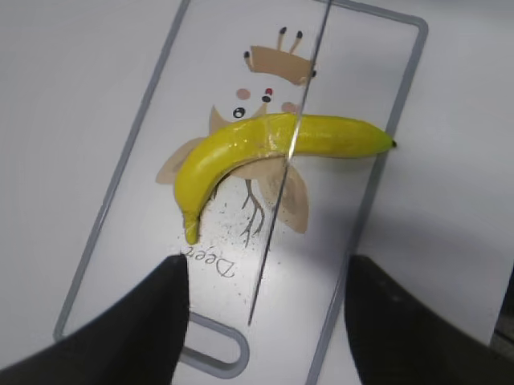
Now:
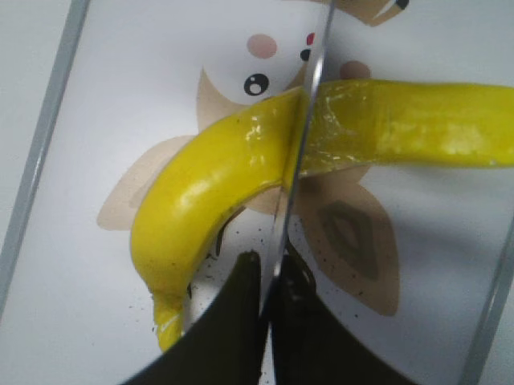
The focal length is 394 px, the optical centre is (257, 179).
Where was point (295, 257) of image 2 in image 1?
[254, 200]
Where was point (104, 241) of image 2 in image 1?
[158, 189]
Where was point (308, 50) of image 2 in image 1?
[267, 97]
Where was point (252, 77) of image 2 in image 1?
[237, 109]
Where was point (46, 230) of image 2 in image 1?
[131, 182]
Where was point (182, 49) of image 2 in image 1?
[204, 95]
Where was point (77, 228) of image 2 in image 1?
[146, 181]
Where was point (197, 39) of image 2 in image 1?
[211, 91]
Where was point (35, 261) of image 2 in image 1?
[124, 198]
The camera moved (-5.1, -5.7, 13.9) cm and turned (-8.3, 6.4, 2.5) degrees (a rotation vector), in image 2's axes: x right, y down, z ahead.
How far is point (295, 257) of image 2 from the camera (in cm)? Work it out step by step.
Same point in image 1: (254, 200)
Lens distortion: small
Corrected for the turn = (254, 200) rotated by (8.3, -6.4, -2.5) degrees = (209, 144)
Disparity in y = 144 - 257 = -113 px
Pixels from centre = 144 - 179 = -35 px
Depth = (focal length * move down - pixels from centre * move ahead) / disparity = (394 * (-5.7) - (-35) * 13.9) / (-113) = (-2245.8 - (-486.5)) / (-113) = -1759.3 / (-113) = 15.6 cm
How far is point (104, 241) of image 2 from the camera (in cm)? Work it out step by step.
Same point in image 1: (158, 189)
Lens distortion: small
Corrected for the turn = (158, 189) rotated by (8.3, -6.4, -2.5) degrees = (108, 136)
Disparity in y = 136 - 241 = -105 px
Pixels from centre = 136 - 179 = -43 px
Depth = (focal length * move down - pixels from centre * move ahead) / disparity = (394 * (-5.7) - (-43) * 13.9) / (-105) = (-2245.8 - (-597.7)) / (-105) = -1648.1 / (-105) = 15.7 cm
